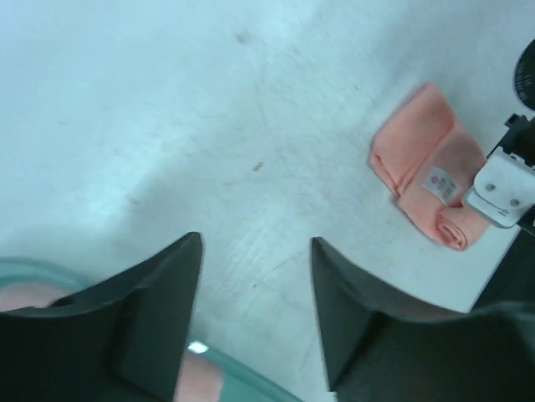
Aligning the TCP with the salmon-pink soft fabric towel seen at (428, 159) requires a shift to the right.
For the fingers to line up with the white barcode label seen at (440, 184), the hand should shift 216 mm right.
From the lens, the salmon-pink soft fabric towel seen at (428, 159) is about 406 mm away.
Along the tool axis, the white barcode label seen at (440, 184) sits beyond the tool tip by 193 mm.
